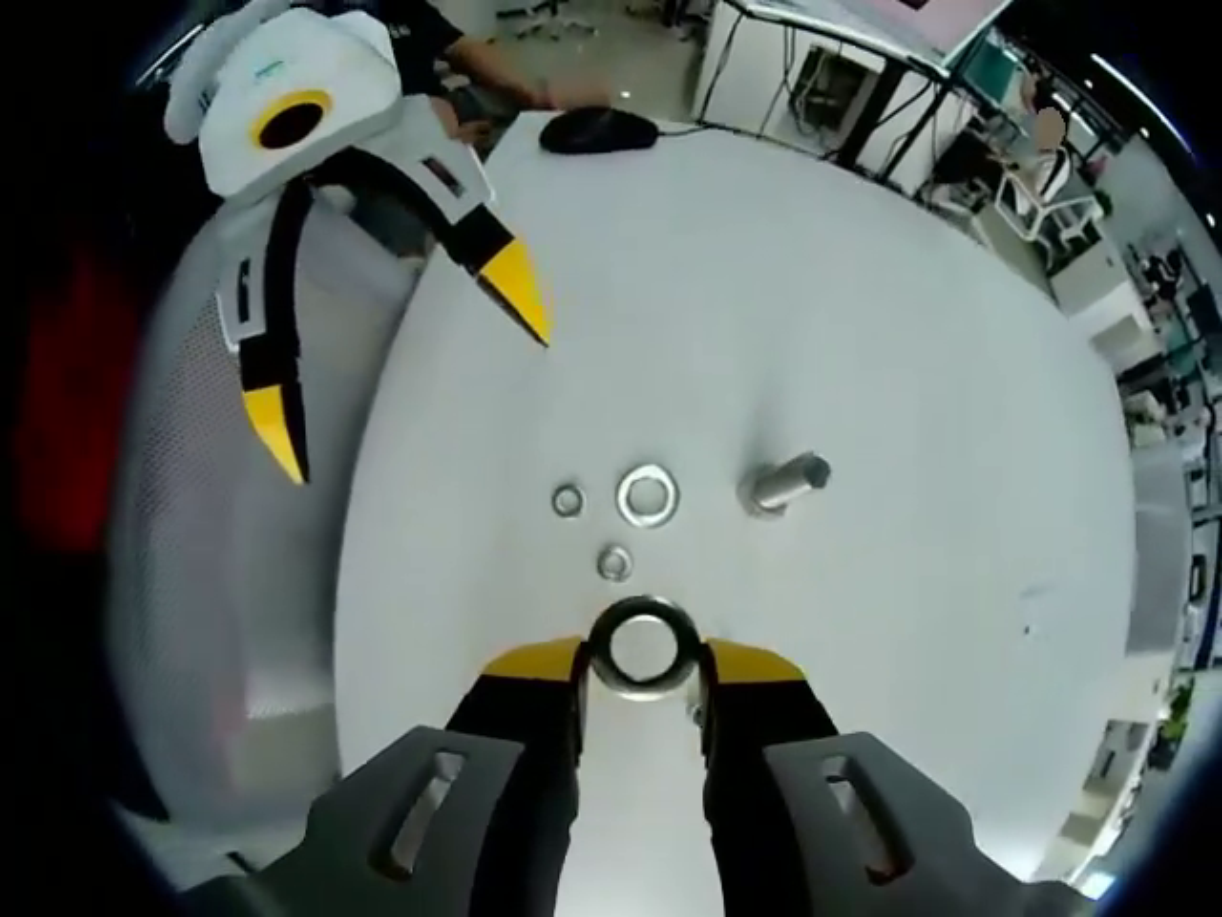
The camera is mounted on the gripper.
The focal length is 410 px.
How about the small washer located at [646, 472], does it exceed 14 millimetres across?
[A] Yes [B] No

[A] Yes

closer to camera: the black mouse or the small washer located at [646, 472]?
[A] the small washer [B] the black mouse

[A] the small washer

